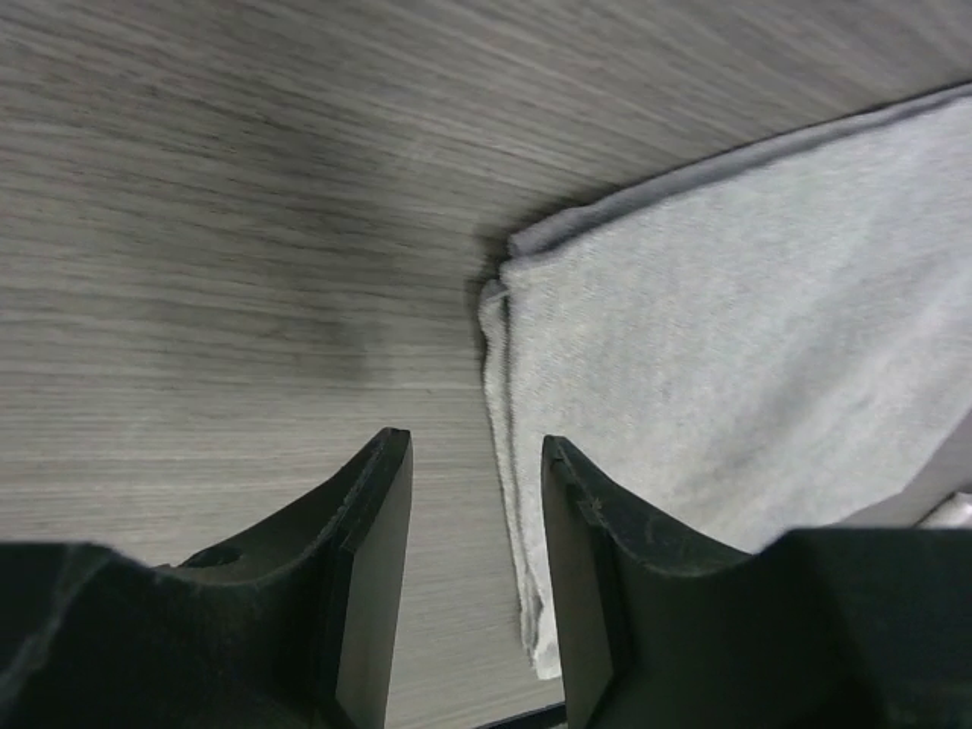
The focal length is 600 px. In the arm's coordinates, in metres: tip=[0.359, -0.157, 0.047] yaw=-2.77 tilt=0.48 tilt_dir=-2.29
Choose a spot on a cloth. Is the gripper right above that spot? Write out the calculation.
Cloth: pixel (740, 330)
Spot straight below the gripper: (434, 379)
Offset right in the picture ≈ 0.117 m
Offset up in the picture ≈ -0.014 m (measured in the arm's xy plane; from this camera angle, the point appears above the landing spot)
Picture right, in the arm's axes = (cos(yaw), sin(yaw)) = (cos(-2.77), sin(-2.77)) = (-0.932, -0.363)
Picture up, in the arm's axes = (-sin(yaw), cos(yaw)) = (0.363, -0.932)
Move = offset right · picture right + offset up · picture up = 0.117 · (-0.932, -0.363) + (-0.014) · (0.363, -0.932) = (-0.114, -0.029) m
Goal = tip + move = (0.359, -0.157) + (-0.114, -0.029) = (0.245, -0.186) m
Length of the move = √((-0.114)² + (-0.029)²) = 0.118 m
Lined up (within 0.02 m)? 0.118 ≥ 0.02, so no
